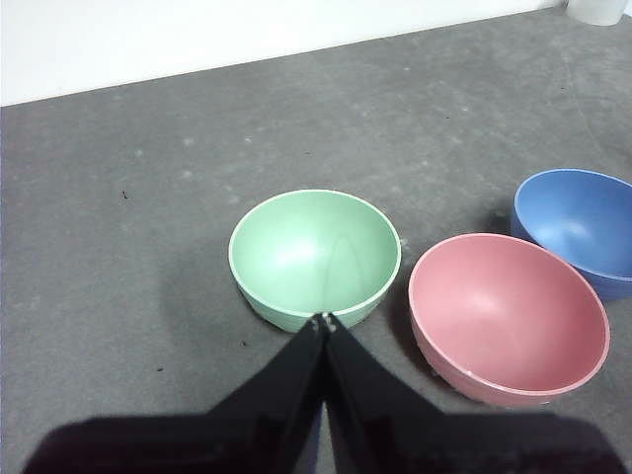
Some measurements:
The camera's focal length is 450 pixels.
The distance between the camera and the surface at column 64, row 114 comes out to 679 millimetres.
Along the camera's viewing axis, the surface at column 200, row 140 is 633 millimetres out.
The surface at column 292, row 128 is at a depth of 656 millimetres.
